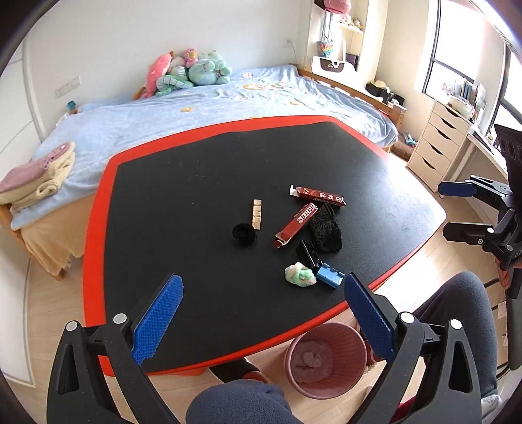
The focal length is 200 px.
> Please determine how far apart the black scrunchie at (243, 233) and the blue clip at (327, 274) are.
In the real scene, the black scrunchie at (243, 233) and the blue clip at (327, 274) are separated by 11.8 centimetres, point to point.
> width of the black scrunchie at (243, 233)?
The real width of the black scrunchie at (243, 233) is roughly 2.6 centimetres.
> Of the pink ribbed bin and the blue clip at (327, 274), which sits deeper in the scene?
Of the pink ribbed bin and the blue clip at (327, 274), the one sitting further away is the pink ribbed bin.
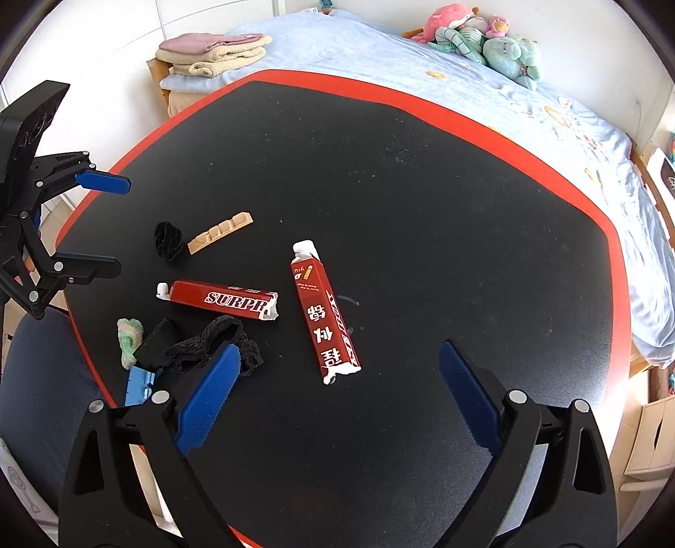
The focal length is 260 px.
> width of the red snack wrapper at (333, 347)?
The real width of the red snack wrapper at (333, 347) is roughly 2.1 centimetres.
